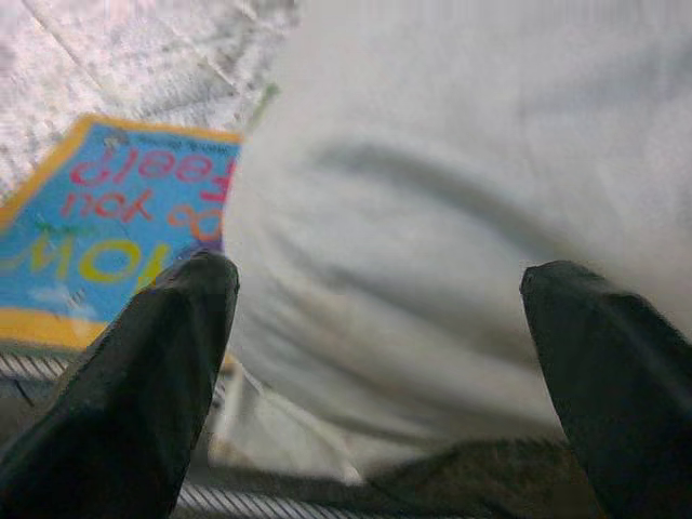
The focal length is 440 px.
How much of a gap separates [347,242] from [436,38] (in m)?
0.08

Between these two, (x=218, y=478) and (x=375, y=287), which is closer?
(x=375, y=287)

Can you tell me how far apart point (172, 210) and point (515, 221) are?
0.723 ft

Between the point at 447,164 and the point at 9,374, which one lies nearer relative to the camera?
the point at 447,164

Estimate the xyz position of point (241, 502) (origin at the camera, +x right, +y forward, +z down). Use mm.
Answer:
(-54, 223, 125)

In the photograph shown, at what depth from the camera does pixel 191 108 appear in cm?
35.8

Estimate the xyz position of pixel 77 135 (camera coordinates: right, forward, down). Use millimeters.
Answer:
(-199, 319, -90)

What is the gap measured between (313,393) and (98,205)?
7.67 inches

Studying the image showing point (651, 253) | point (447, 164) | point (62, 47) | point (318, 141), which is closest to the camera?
point (651, 253)

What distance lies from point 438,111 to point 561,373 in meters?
0.08

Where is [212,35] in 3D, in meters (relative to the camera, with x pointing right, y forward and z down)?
(-0.141, 0.450, -0.231)

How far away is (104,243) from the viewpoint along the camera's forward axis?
252mm

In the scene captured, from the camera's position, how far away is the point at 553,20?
0.13 m

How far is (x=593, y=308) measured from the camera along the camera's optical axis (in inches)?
2.93

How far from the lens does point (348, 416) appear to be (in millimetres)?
170

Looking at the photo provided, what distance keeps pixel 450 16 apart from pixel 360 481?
179mm

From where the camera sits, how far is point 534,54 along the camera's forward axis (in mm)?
130

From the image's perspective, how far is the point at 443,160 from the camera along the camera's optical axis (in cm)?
12.7

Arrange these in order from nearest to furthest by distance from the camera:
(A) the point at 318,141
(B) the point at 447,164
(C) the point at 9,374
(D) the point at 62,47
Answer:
(B) the point at 447,164 < (A) the point at 318,141 < (C) the point at 9,374 < (D) the point at 62,47

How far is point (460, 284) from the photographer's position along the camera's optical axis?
128 mm

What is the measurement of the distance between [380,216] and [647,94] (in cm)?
7.8

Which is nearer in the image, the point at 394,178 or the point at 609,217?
the point at 609,217

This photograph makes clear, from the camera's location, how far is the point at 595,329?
0.242ft
